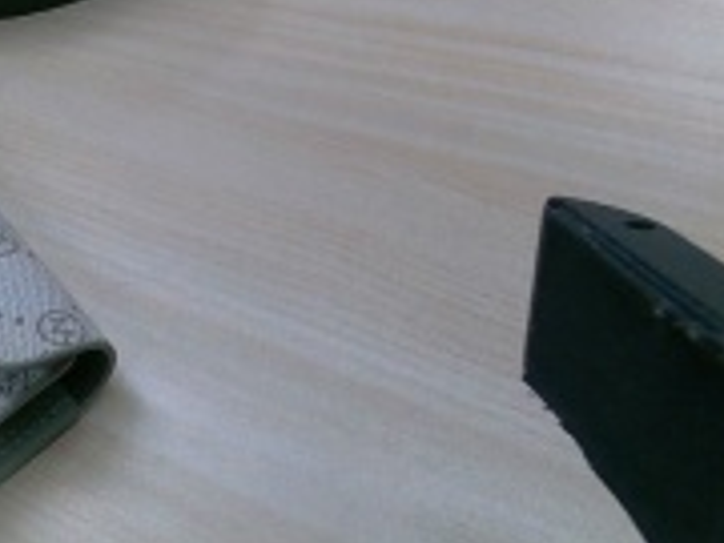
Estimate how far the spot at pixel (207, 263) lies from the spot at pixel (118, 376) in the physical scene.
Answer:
0.029 meters
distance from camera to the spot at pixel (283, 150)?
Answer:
0.191 meters
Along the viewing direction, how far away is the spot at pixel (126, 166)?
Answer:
0.188 meters
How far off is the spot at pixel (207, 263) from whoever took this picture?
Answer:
0.177 meters
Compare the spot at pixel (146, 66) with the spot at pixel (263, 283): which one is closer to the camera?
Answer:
the spot at pixel (263, 283)
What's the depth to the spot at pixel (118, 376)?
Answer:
0.164 meters
